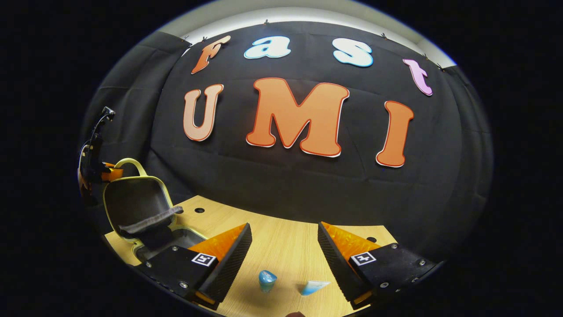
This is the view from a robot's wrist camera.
Depth of the booth wall at (286,185) from the viewer? No need to be exact.
The camera is 561 millimetres from the booth wall at (286,185).
distance camera the spot at (298,187)
No need to be exact.
552 millimetres or so.
What depth does the camera see the table at (286,246) at? No need to be exact.
I'd estimate 440 millimetres.
What's the z-distance of the spot at (254,131) from the camera? No need to be exact.
The camera is 529 millimetres from the spot at (254,131).
what depth is the spot at (188,245) at
No need to be exact.
About 322 millimetres.
What's the distance from my viewpoint to the spot at (228,88)? No need to be exact.
I'd say 520 millimetres.
